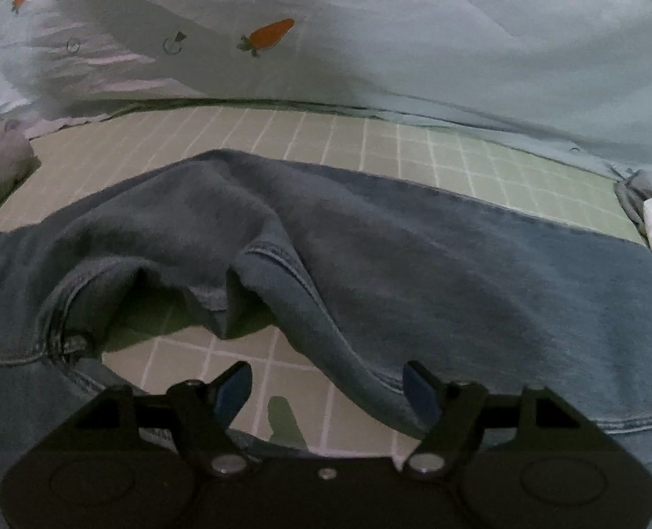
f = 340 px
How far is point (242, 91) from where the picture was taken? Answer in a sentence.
The range from the camera to point (242, 91) is 37.2 cm.
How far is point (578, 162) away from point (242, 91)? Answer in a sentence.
Measured in 3D, the distance from point (578, 162) to point (242, 91) is 46.1 cm.
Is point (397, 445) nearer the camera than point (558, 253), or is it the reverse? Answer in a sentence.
Of point (397, 445) and point (558, 253), the one in front from the camera's view is point (397, 445).
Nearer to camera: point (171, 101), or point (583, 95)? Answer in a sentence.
The nearer to the camera, of point (171, 101) and point (583, 95), is point (583, 95).
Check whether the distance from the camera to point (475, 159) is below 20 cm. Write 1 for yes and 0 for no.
0
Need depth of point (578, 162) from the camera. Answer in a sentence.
In this image, the depth of point (578, 162) is roughly 35.7 cm.
